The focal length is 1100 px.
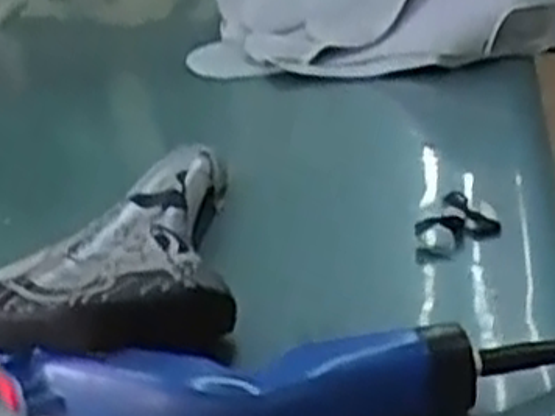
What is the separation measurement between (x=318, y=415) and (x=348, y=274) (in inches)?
29.18

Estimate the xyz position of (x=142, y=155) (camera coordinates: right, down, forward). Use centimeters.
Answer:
(-19.3, -7.6, 162.2)

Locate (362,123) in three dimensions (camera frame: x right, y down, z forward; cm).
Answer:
(7.7, -7.6, 99.4)

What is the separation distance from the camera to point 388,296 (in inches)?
48.72

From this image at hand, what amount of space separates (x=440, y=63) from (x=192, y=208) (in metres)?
0.353

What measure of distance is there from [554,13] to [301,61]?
234 millimetres

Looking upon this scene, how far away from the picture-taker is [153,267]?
55.5 centimetres

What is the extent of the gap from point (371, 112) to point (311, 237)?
0.792 ft

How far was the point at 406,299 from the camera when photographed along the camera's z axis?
1230 mm

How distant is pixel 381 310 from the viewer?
1.255 metres

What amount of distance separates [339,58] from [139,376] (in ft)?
1.639

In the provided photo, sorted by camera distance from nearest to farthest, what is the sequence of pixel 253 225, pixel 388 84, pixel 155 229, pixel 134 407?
pixel 134 407 → pixel 155 229 → pixel 388 84 → pixel 253 225

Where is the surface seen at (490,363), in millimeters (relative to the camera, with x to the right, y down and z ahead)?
(100, 73, 505)

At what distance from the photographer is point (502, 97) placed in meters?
0.929

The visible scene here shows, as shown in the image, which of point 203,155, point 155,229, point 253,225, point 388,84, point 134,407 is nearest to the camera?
point 134,407

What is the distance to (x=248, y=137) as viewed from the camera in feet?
3.501

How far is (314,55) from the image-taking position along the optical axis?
0.928 m

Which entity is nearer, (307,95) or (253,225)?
(307,95)

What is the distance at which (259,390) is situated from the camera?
48.1cm

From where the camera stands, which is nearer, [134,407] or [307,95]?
[134,407]

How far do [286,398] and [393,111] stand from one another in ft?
1.720

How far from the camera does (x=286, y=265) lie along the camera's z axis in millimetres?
1232

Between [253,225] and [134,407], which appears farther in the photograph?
[253,225]
